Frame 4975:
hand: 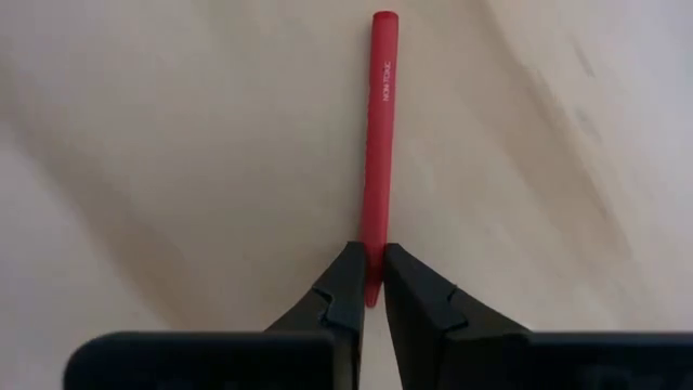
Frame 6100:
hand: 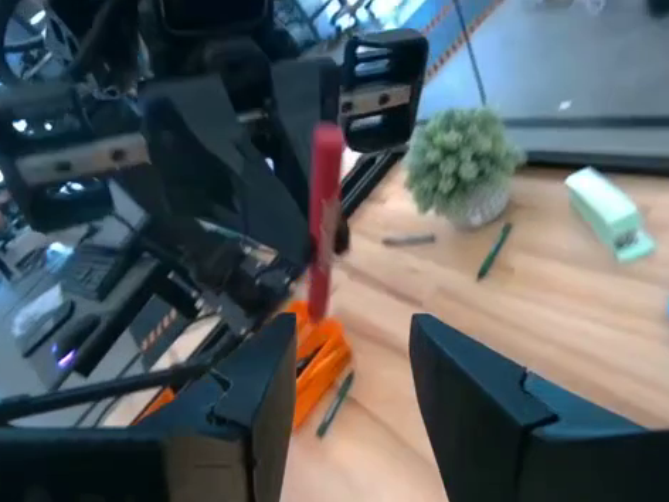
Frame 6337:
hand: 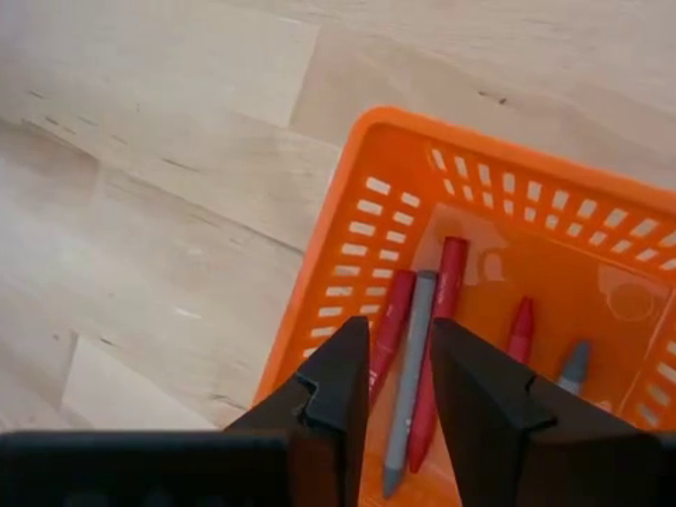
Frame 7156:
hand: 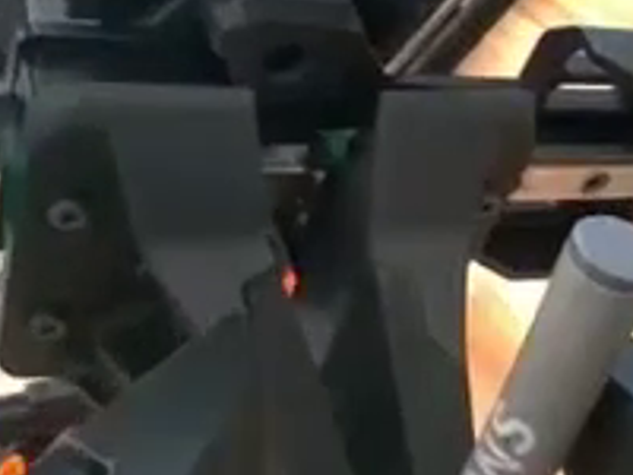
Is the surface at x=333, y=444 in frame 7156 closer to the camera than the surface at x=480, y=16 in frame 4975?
nope
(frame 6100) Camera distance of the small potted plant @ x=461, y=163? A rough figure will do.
about 0.54m
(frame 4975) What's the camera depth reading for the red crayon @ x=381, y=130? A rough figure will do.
about 0.09m
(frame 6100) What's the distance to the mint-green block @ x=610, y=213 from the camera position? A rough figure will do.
about 0.45m
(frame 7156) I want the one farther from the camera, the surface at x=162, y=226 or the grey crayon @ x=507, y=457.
the surface at x=162, y=226
